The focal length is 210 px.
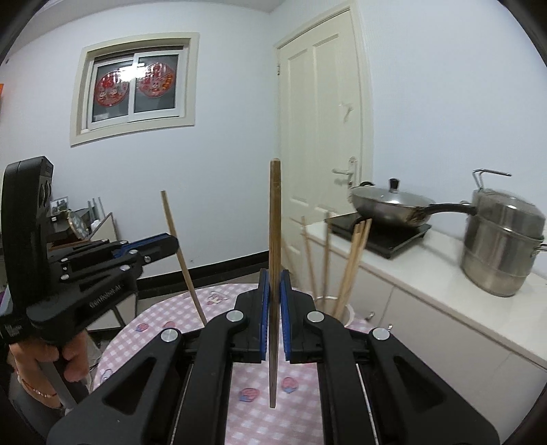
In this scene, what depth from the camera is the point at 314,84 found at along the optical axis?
117.0cm

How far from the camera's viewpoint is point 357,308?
0.549m

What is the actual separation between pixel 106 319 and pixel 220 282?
1007 mm

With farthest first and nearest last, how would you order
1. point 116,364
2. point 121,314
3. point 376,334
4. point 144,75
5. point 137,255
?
point 144,75 > point 121,314 > point 116,364 > point 137,255 > point 376,334

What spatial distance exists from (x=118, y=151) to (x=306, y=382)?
5.544 ft

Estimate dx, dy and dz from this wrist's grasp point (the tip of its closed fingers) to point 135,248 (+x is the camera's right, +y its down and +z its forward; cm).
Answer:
(-11.1, -1.7, 1.3)

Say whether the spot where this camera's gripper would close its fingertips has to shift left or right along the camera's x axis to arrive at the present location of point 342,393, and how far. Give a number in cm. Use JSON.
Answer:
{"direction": "right", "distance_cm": 1.8}

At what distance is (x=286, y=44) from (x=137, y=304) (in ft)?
7.929

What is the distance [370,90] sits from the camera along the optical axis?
82.7 centimetres

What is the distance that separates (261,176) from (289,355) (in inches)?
69.71

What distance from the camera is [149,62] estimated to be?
110.9cm

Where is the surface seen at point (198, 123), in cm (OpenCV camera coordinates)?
(-56.5, -76.2, 141.2)

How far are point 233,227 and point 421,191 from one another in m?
1.450

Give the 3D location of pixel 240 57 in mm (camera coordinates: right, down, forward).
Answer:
(-265, -1393, 1361)

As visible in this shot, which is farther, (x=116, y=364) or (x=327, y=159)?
(x=327, y=159)

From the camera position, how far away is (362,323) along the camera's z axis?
0.388 metres

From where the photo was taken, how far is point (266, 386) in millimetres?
262

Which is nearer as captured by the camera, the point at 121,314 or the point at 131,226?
the point at 121,314

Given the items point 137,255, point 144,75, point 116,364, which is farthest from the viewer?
point 144,75

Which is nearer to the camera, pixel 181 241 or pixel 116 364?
pixel 116 364

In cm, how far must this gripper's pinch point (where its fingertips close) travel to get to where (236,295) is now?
40.5

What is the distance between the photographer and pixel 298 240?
5.475ft

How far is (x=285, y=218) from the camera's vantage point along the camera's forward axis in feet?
5.838

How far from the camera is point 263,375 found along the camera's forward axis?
283mm

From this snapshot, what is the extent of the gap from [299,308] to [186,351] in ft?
0.168

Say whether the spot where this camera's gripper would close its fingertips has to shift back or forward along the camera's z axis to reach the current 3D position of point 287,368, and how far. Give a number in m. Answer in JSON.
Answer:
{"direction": "forward", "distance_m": 0.167}

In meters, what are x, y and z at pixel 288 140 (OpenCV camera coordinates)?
(0.126, -0.639, 1.546)
